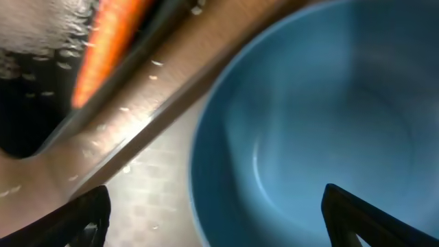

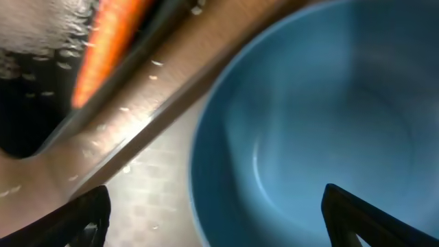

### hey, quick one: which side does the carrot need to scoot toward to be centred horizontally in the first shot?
right

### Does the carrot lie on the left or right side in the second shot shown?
left

